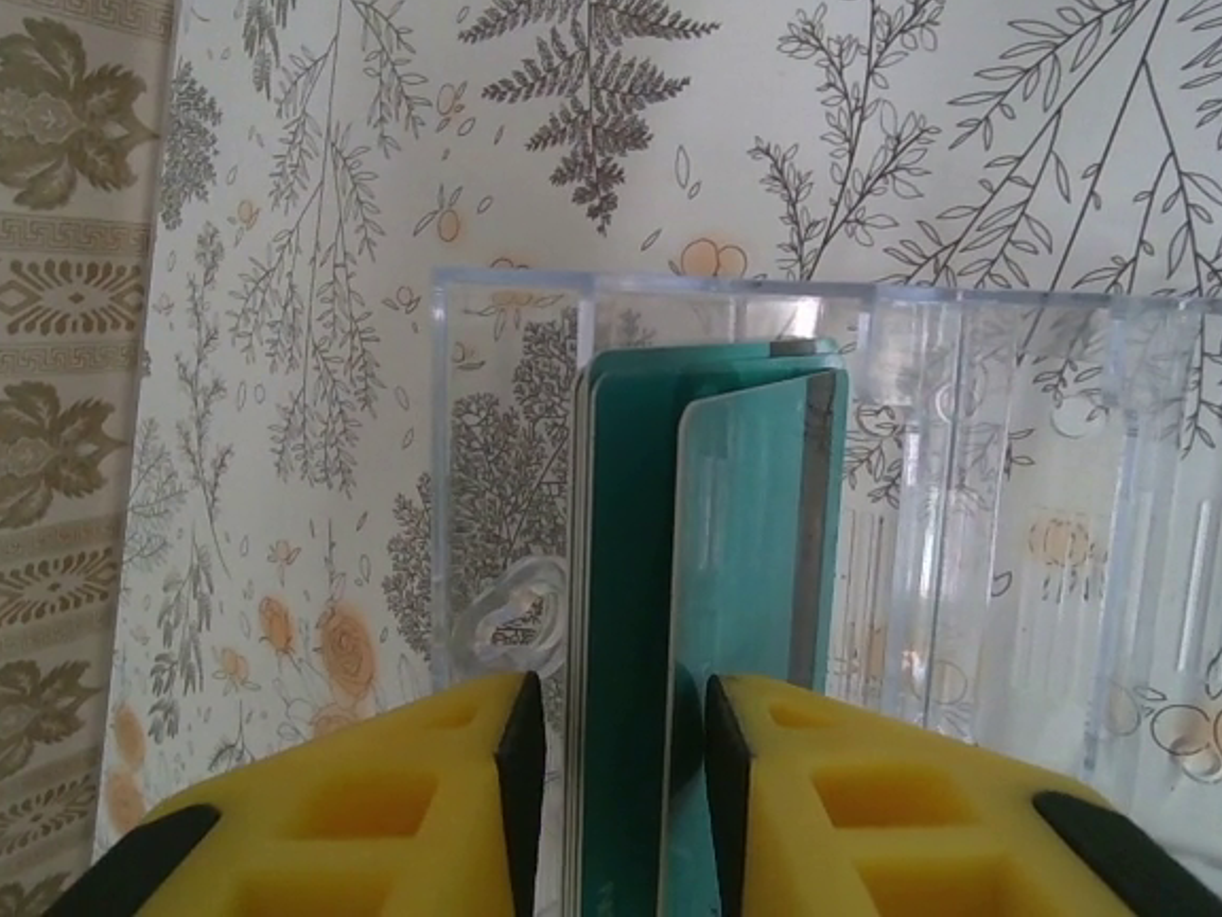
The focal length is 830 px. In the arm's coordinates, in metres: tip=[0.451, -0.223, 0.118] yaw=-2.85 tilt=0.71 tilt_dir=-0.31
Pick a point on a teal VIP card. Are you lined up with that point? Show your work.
Teal VIP card: pixel (758, 455)
Where the gripper would land if lowered straight down: (623, 711)
Gap right in the image ≈ 0.006 m
Gap up in the image ≈ 0.027 m
Image right, in the arm's axes = (cos(yaw), sin(yaw)) = (cos(-2.85), sin(-2.85)) = (-0.958, -0.287)
Image up, in the arm's axes = (-sin(yaw), cos(yaw)) = (0.287, -0.958)
Move = gap right × image right + gap up × image up = 0.006 × (-0.958, -0.287) + 0.027 × (0.287, -0.958) = (0.002, -0.028) m
New position = tip + move = (0.451, -0.223) + (0.002, -0.028) = (0.453, -0.251) m
Distance to move = √(0.002² + (-0.028)²) = 0.028 m
Lined up (within 0.02 m)? 0.028 ≥ 0.02, so no
